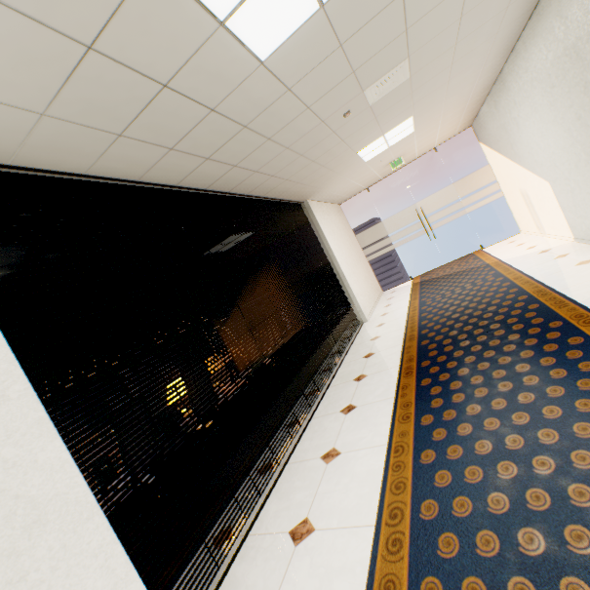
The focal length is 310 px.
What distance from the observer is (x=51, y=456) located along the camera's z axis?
1475mm

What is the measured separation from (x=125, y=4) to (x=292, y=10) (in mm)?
988

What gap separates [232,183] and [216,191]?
0.22 meters

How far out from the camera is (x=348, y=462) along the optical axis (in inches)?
100

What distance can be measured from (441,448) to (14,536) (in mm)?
2395

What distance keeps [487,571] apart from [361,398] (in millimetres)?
2191

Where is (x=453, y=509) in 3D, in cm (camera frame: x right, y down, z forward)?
(88, 119, 171)

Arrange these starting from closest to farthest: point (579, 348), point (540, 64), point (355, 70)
point (579, 348) → point (355, 70) → point (540, 64)

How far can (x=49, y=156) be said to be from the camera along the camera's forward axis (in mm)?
2063

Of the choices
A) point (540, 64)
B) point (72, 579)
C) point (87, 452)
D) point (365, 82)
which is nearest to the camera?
point (72, 579)

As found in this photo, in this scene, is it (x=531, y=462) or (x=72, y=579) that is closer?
(x=72, y=579)

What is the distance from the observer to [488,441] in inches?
81.1

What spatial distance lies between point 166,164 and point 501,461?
3387 mm

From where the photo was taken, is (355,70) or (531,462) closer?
(531,462)

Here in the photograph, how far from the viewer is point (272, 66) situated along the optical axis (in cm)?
232

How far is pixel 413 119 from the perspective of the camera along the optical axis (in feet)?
16.9

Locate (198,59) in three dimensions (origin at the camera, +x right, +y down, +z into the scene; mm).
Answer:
(-590, -1438, 1924)

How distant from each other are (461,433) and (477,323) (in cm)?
215

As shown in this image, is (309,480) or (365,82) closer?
(309,480)

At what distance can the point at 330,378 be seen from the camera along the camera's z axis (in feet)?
15.2

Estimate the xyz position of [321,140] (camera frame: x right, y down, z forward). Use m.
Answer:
(0.34, -2.00, 4.11)

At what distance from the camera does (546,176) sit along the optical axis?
5.19m

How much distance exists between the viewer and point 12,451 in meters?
1.37
